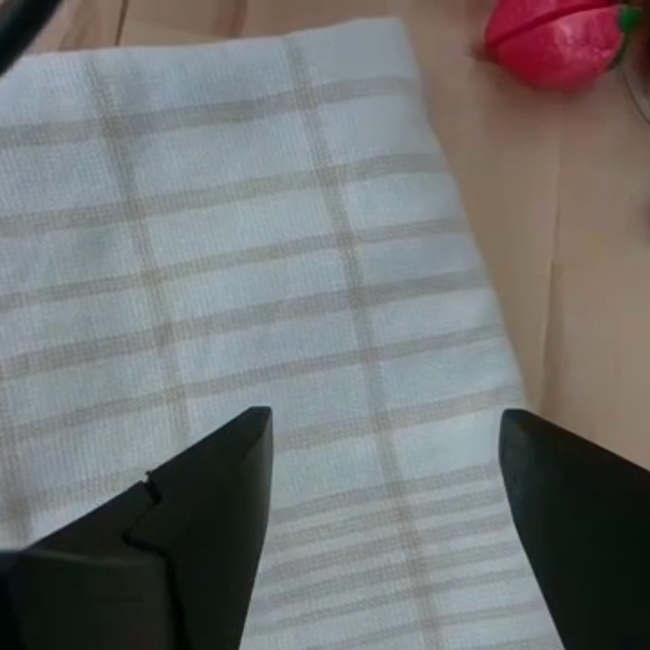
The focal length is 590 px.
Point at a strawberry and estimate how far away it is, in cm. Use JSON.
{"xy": [558, 37], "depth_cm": 20.3}
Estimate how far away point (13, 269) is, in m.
0.167
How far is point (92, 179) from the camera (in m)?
0.175
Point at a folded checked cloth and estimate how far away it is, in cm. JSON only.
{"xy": [186, 287], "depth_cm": 18.0}
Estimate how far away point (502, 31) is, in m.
0.216
